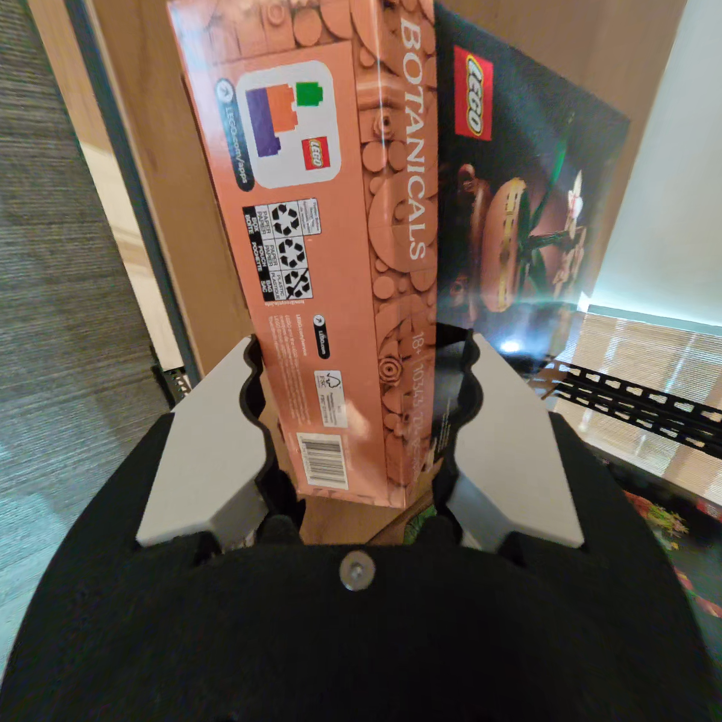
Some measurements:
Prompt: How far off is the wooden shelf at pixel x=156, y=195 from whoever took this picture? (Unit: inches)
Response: 4.7

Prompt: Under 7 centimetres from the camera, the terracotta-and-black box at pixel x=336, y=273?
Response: No.

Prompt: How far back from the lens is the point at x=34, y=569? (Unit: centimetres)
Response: 71.0

